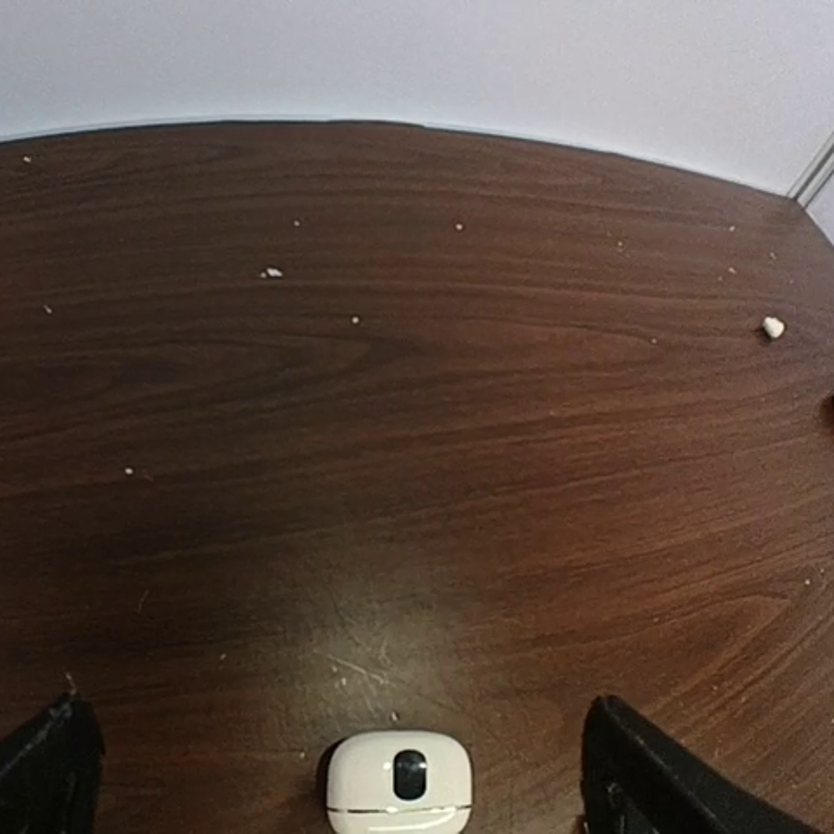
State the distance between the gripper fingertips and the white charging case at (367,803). Close to 11.1 centimetres.
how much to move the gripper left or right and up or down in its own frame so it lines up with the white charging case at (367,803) Move the gripper 1.0 centimetres to the right and 10.1 centimetres down.
